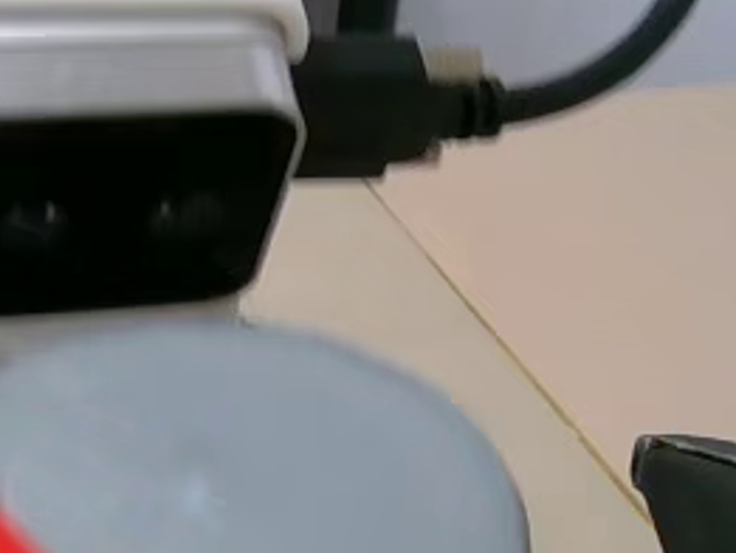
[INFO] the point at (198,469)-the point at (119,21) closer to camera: the point at (198,469)
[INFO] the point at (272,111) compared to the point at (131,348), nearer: the point at (131,348)
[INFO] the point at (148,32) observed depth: 0.122 m
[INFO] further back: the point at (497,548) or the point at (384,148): the point at (384,148)
